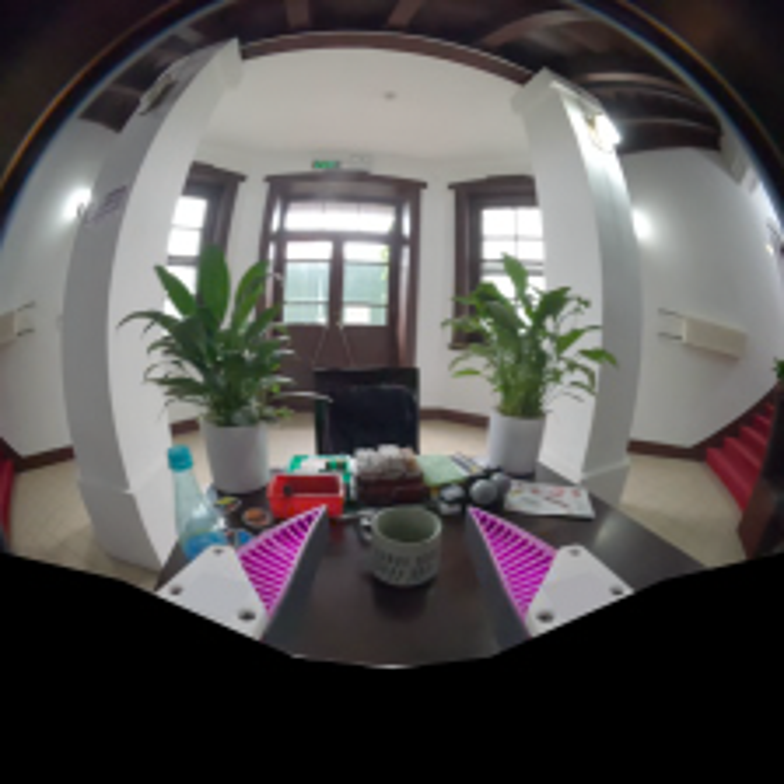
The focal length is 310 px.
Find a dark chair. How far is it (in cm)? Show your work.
Position in the image: (369, 411)
Opposite edges: (316, 411), (418, 411)
Size in the image = 418 − 316 = 102 px
Physical size ≈ 37.4 cm
Depth = focal length × physical size ÷ size in the image = 310 × 37.4 ÷ 102 = 113.7 cm
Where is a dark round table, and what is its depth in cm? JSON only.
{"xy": [386, 617], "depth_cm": 30.8}
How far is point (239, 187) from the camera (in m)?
2.59
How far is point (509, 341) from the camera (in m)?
0.70
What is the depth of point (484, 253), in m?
3.15
